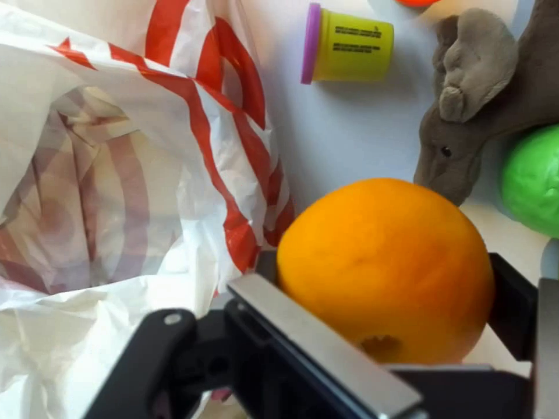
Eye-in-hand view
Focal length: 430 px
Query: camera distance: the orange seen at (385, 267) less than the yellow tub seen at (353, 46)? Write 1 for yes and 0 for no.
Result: 1
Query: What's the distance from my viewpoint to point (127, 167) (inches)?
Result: 13.9 inches
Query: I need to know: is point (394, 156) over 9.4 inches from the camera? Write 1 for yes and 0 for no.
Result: 1
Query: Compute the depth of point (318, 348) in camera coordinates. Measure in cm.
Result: 8.8 centimetres
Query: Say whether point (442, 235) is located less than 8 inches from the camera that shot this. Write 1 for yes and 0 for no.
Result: 1
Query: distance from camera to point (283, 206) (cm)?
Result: 32.6 centimetres
